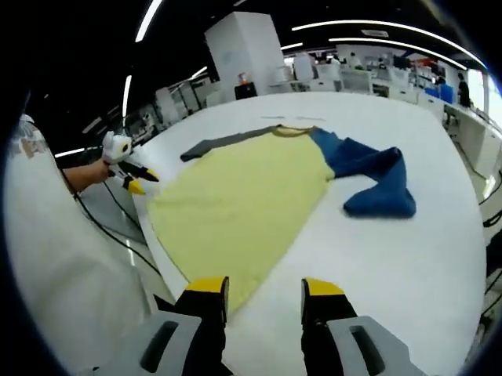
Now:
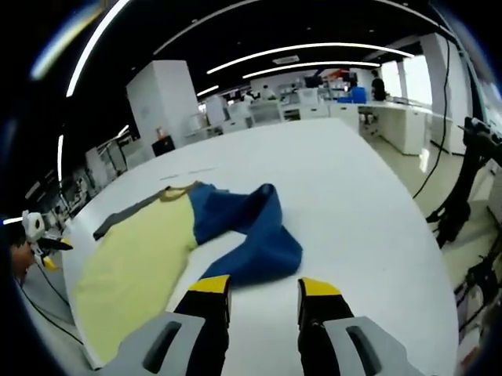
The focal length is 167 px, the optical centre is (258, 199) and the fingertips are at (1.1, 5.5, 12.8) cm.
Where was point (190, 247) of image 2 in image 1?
[327, 177]
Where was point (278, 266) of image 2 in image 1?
[403, 209]
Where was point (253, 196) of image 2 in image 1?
[385, 153]
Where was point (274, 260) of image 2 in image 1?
[402, 203]
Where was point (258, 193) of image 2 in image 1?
[390, 152]
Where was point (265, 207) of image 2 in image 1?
[396, 165]
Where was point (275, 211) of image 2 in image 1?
[403, 170]
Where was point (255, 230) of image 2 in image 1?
[387, 179]
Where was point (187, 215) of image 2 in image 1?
[315, 151]
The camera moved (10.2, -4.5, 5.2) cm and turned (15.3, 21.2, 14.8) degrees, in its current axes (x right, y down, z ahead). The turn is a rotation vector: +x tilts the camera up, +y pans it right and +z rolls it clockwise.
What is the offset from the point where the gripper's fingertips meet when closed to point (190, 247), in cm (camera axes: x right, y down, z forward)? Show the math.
Same point in image 1: (327, 177)
Lens distortion: too large to triangulate
Depth by eye ≈ 21.2 cm
Right of the camera ≈ -9.5 cm
Down from the camera ≈ 6.6 cm
Offset = (right, down, depth) - fingertips = (-9.5, 6.6, 21.2) - (1.1, 5.5, 12.8) = (-10.6, 1.1, 8.4) cm
Would the fingertips close on that exact spot? no
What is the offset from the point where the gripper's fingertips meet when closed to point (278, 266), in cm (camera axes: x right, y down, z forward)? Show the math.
Same point in image 1: (403, 209)
Lens distortion: too large to triangulate
Depth by eye ≈ 15.3 cm
Right of the camera ≈ 2.0 cm
Down from the camera ≈ 6.6 cm
Offset = (right, down, depth) - fingertips = (2.0, 6.6, 15.3) - (1.1, 5.5, 12.8) = (0.9, 1.1, 2.5) cm
Would the fingertips close on that exact spot? no
